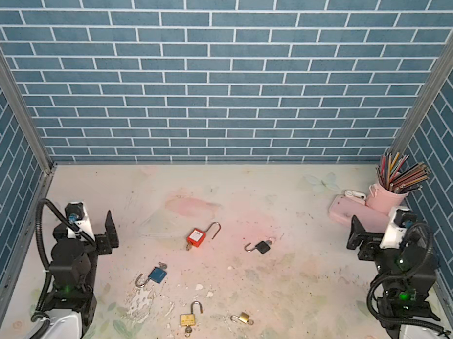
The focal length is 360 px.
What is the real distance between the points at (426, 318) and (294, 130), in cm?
70.4
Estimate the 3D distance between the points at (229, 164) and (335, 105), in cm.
38.9
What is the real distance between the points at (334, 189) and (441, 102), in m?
0.38
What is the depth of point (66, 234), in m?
0.74
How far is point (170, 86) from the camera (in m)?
1.04
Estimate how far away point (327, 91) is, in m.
1.05
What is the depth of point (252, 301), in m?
0.93
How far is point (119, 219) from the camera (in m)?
1.09
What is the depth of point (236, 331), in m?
0.88
